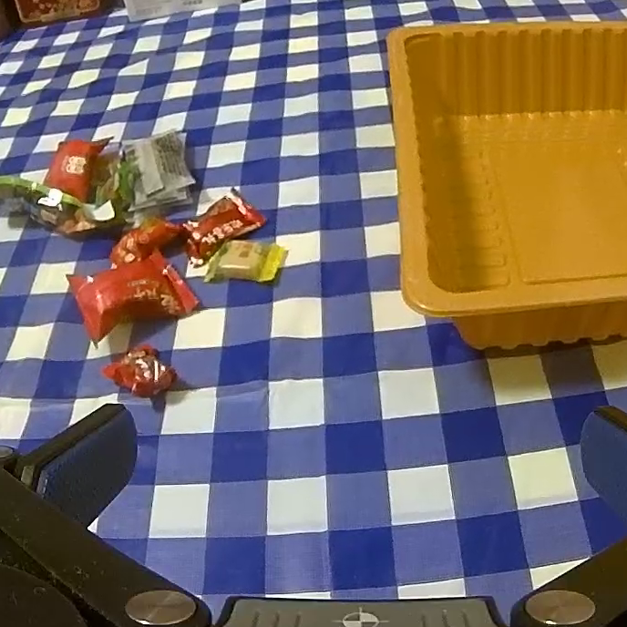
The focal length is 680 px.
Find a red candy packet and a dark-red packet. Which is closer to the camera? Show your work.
Red candy packet: pixel (135, 290), depth: about 36.7 cm
Dark-red packet: pixel (231, 215), depth: about 43.2 cm
Compare the depths: 36.7 < 43.2
Closer: red candy packet
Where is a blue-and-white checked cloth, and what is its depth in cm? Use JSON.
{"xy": [338, 450], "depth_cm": 31.3}
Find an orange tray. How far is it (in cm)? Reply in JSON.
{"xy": [580, 187], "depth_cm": 43.7}
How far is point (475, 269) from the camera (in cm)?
39.1
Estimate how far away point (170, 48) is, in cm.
65.6
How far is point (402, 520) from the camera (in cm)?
28.3
